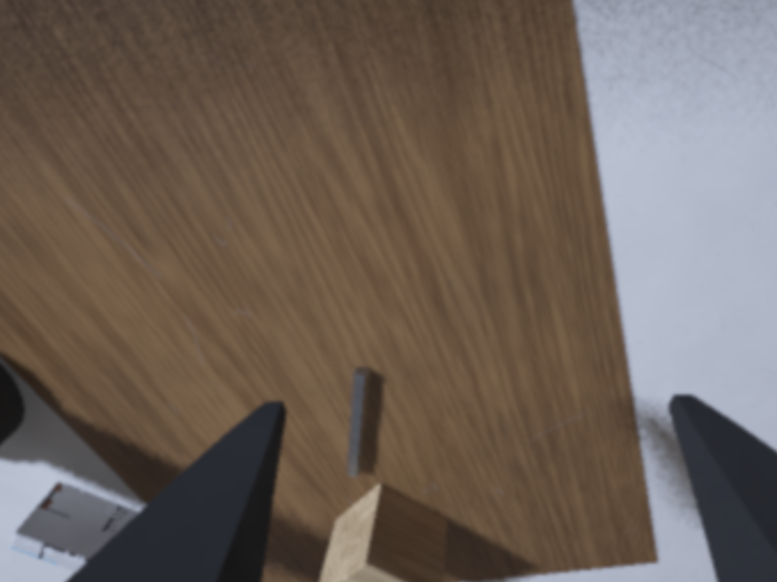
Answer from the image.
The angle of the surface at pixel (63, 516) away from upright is 0 degrees.
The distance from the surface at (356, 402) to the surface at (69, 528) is 18.6 centimeters.
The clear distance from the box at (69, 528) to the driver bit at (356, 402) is 13.6 centimeters.
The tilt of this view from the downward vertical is 32 degrees.
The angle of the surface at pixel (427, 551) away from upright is 0 degrees.
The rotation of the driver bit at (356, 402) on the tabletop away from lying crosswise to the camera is 85 degrees.
